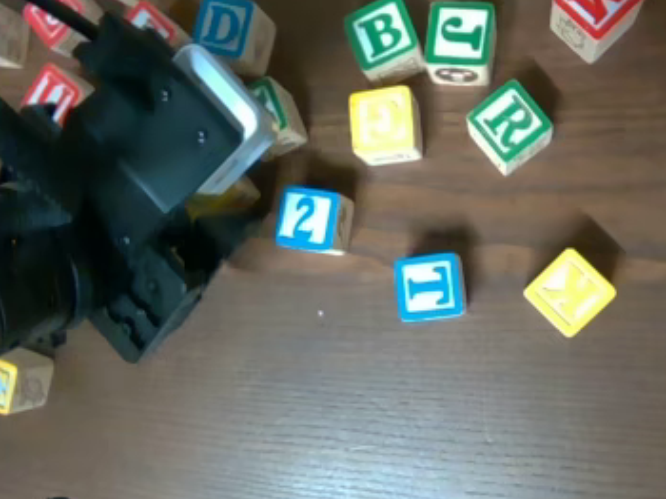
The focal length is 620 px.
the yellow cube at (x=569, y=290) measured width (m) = 0.031
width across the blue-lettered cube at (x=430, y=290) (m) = 0.033
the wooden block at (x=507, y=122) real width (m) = 0.031
